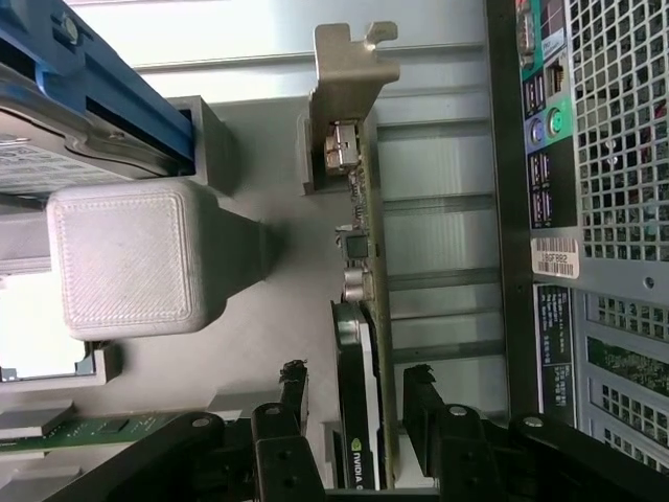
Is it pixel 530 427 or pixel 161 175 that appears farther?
pixel 161 175

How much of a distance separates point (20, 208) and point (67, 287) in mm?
162

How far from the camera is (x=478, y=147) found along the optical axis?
0.710ft

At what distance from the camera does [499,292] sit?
0.220 meters

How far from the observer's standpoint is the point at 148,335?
0.074 meters

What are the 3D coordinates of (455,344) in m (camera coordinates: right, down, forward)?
(0.066, 0.048, 0.222)

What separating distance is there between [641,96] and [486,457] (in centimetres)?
12.1

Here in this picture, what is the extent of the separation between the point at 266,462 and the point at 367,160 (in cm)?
9.2

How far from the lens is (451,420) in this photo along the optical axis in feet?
0.331

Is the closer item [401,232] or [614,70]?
[614,70]

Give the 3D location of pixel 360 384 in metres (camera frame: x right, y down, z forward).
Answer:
(0.009, 0.043, 0.139)

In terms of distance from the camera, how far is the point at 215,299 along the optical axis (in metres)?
0.079

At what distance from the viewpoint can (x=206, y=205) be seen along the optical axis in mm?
79

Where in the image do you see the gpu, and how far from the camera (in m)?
(361, 345), 0.139 m

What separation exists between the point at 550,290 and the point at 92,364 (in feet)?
0.747

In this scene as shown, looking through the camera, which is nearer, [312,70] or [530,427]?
[530,427]

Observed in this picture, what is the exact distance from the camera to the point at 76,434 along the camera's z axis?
0.192 meters

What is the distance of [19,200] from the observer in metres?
0.190
